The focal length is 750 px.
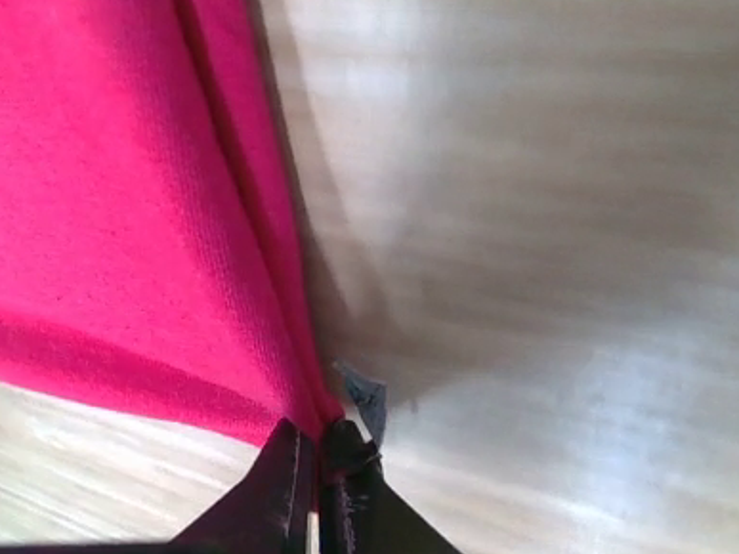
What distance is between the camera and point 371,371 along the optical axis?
5.51 inches

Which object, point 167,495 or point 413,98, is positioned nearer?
point 413,98

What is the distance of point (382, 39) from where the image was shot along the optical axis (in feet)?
0.320

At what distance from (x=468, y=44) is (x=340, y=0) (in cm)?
1.7

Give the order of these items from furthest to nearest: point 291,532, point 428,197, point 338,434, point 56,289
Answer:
point 56,289 > point 338,434 > point 428,197 > point 291,532

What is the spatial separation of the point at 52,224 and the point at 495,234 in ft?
0.281

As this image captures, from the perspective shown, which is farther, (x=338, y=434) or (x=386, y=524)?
(x=338, y=434)

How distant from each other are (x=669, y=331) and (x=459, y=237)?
0.105 ft

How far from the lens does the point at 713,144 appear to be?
8.8 centimetres

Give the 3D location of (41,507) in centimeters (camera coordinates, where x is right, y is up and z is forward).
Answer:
(-13.5, -9.4, 29.2)

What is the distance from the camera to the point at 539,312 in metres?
0.114

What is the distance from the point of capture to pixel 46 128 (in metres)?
0.125

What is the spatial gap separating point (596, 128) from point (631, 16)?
0.54 inches

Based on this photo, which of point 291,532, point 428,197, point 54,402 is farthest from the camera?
point 54,402

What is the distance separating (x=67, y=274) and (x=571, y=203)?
10.2cm

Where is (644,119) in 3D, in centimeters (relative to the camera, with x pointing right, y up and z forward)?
(3.2, 1.8, 8.9)

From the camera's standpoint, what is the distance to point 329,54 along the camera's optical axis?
0.102 metres

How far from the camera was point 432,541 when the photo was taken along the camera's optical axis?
86 millimetres

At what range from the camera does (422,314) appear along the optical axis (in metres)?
0.125

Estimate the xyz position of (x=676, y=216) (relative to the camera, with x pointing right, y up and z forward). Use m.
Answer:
(0.038, 0.007, 0.095)

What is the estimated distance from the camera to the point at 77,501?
0.871ft

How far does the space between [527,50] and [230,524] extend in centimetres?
6.6

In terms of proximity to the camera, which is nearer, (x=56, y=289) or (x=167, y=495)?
(x=56, y=289)
